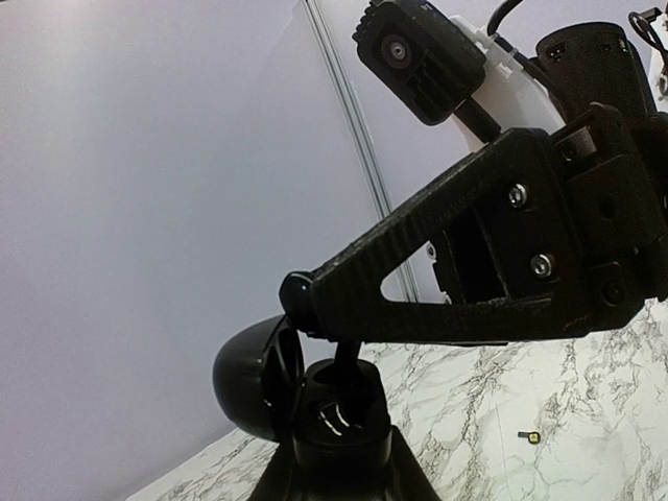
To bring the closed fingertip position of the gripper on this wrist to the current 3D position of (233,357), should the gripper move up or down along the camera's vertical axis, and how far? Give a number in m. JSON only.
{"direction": "up", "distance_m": 0.032}

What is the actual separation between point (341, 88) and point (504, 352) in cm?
75.7

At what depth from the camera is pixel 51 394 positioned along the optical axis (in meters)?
0.398

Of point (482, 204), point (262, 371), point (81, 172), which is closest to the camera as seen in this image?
point (262, 371)

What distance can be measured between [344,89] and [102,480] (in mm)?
1036

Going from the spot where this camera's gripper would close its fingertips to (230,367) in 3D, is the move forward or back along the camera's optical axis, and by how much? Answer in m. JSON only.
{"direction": "back", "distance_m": 0.024}

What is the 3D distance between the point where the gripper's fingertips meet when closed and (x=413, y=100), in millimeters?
122

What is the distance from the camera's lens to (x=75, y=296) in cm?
45.2

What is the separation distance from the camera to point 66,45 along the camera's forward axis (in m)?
0.431

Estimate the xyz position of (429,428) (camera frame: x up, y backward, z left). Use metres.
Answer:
(-0.236, -0.438, -0.123)

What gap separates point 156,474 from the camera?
485 mm

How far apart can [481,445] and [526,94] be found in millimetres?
400

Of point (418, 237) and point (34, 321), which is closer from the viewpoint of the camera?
point (418, 237)

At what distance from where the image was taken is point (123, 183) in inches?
20.52

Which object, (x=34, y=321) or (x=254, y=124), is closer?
(x=34, y=321)

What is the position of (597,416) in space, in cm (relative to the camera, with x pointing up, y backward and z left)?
(-19.1, -31.5, -30.8)

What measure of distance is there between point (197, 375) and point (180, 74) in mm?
584

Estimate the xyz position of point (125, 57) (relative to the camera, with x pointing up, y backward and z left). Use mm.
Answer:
(383, -516, 413)

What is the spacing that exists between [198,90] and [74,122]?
0.856 ft

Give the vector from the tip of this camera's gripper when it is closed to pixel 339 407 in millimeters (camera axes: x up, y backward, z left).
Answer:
(18, 16, 1)

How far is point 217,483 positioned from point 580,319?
0.545 m

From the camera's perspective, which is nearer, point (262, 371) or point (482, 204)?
point (262, 371)

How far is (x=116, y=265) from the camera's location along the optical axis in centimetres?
50.3

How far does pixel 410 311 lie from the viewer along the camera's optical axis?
0.274 feet

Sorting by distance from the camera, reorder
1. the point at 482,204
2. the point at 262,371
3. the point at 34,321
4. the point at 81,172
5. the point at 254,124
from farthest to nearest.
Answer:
the point at 254,124 > the point at 81,172 > the point at 34,321 > the point at 482,204 > the point at 262,371

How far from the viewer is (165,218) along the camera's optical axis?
22.43 inches

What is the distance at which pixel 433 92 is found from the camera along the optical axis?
0.394 feet
